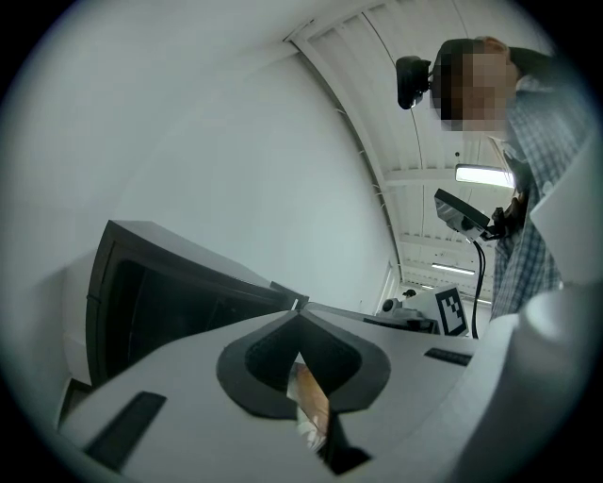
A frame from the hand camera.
<question>Is the gap between the camera and the fridge at pixel (171, 292) smaller than 0.64m?</question>
<answer>Yes</answer>
<question>Is the gap between the camera and the surface at (334, 293) smaller than 0.63m?</question>
<answer>No</answer>
<question>Is the gap between the camera and the surface at (221, 147) smaller than 1m?</question>
<answer>Yes</answer>
<question>Is the gap between the camera and the surface at (398, 151) smaller than 1m?</question>
<answer>No</answer>
<question>Is the gap between the camera and the surface at (362, 261) smaller than 2m?</question>
<answer>Yes</answer>
<question>Is the gap between the camera and the surface at (306, 231) smaller than 2m?</question>
<answer>Yes</answer>
<question>Give me the range from the camera to the surface at (300, 271). No need to be exact.</question>
<answer>0.93m</answer>
